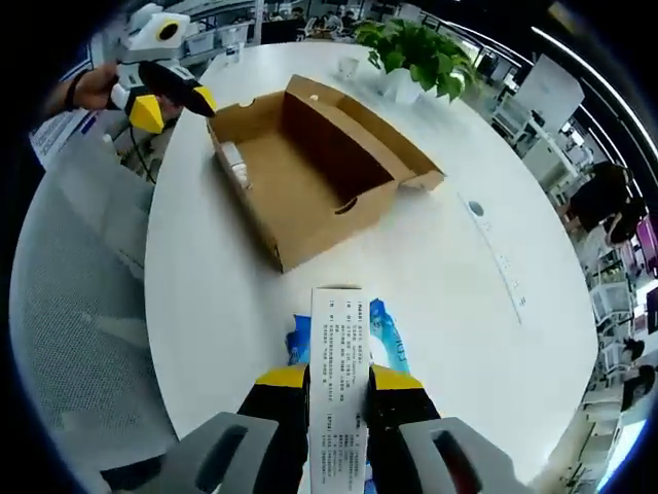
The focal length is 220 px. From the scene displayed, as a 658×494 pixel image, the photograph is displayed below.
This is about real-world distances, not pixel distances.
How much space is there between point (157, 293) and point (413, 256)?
0.37 m

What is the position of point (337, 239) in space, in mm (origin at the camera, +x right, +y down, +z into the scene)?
(-1, -32, 271)

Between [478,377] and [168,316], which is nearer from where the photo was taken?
[168,316]

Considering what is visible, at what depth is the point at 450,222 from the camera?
0.34 m

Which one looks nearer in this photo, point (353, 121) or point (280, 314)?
point (280, 314)

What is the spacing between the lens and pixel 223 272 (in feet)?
0.81

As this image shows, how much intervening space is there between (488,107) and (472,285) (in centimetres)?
381.2

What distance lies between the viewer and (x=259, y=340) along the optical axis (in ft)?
0.74

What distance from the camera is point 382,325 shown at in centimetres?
21.9

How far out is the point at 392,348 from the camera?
0.693 ft

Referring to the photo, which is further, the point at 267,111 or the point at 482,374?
the point at 267,111

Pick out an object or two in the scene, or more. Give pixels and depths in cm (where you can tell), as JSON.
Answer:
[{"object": "shoe box", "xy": [308, 170], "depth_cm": 33.0}, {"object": "tabletop", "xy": [452, 278], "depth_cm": 29.9}, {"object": "small white tube", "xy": [239, 169]}, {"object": "blue packet", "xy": [382, 334], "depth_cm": 21.8}, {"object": "small white carton", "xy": [338, 396], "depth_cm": 8.5}, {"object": "plant", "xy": [411, 51]}]

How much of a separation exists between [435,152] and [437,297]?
35.5cm

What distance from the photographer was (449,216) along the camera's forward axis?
1.147 feet

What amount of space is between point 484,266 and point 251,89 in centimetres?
75.2

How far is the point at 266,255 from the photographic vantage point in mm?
266

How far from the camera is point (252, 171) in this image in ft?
1.02

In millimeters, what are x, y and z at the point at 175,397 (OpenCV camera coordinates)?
(-201, 163, 172)
